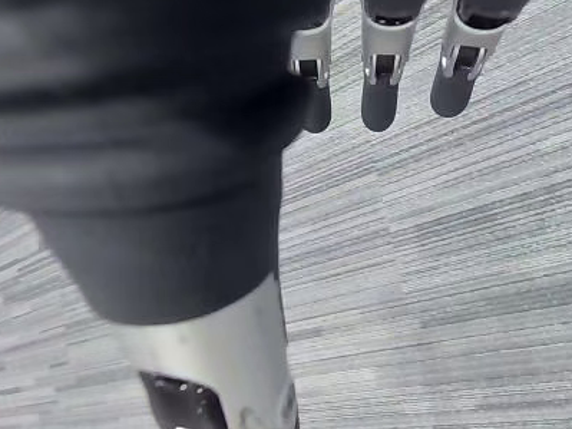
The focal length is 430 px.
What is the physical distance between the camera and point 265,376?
2.84 inches

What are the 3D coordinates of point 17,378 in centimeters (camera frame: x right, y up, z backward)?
(-71.4, -43.9, -121.2)

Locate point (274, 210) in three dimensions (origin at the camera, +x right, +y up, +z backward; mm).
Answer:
(-2, 1, -68)

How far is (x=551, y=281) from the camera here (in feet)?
1.664

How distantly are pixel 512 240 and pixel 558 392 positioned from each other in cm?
19.2

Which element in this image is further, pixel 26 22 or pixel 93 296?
pixel 93 296

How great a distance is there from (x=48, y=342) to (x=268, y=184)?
128.0 cm

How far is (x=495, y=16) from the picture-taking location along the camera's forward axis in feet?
0.361

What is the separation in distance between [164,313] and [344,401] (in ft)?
2.157

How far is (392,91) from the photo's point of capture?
0.170m

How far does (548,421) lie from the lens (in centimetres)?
49.3

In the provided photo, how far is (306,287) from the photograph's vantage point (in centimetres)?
71.4

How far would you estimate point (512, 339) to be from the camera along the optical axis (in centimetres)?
52.4

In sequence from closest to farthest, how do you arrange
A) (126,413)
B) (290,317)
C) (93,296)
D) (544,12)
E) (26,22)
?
(26,22) < (93,296) < (544,12) < (290,317) < (126,413)

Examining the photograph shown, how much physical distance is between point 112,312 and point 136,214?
1.8 cm

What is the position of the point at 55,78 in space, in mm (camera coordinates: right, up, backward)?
(-23, 13, -45)

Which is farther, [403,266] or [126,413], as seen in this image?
[126,413]

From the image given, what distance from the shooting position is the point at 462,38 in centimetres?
12.8

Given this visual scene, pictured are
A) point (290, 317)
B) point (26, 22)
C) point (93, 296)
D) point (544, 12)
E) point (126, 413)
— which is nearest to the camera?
point (26, 22)

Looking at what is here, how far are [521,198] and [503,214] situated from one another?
0.029 m

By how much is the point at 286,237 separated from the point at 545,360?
43.1cm

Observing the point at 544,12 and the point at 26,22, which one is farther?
the point at 544,12

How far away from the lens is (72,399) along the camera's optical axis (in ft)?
3.479
